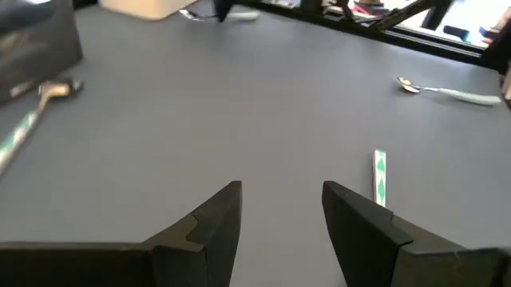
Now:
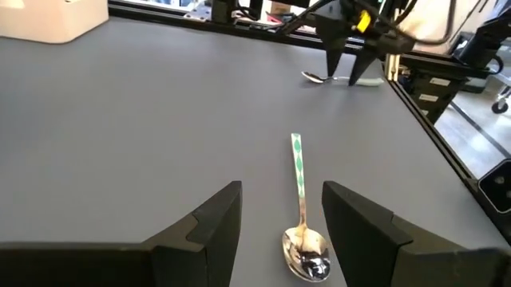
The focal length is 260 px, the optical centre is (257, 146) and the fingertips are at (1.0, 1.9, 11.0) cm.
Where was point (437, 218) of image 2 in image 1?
out of view
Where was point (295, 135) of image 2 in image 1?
[379, 152]
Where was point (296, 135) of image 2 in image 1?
[381, 153]
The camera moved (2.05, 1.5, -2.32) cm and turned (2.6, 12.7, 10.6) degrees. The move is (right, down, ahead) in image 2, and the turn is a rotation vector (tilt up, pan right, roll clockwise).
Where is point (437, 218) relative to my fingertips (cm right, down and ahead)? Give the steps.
Match in image 1: out of view, so can't triangulate
Depth by eye: about 25.0 cm
Right of the camera: about 17.6 cm
Down from the camera: about 7.1 cm
From the fingertips = (right, down, depth) - fingertips = (17.6, 7.1, 25.0) - (1.0, 1.9, 11.0) = (16.6, 5.2, 14.0) cm
Would the fingertips close on that exact spot? no
